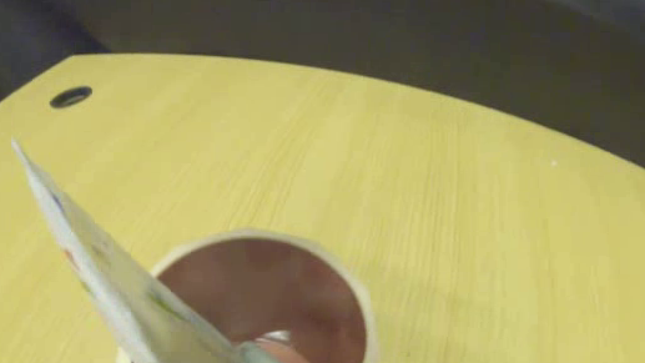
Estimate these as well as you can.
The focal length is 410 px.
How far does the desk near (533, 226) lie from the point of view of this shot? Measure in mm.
299 mm from the camera.
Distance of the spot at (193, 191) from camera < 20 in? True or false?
true
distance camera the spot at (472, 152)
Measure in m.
0.37 m from the camera.
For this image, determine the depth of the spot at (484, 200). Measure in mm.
The spot at (484, 200) sits about 315 mm away.
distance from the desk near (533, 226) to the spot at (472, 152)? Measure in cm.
Best guess: 10 cm.
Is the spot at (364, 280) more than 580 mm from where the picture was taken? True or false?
false
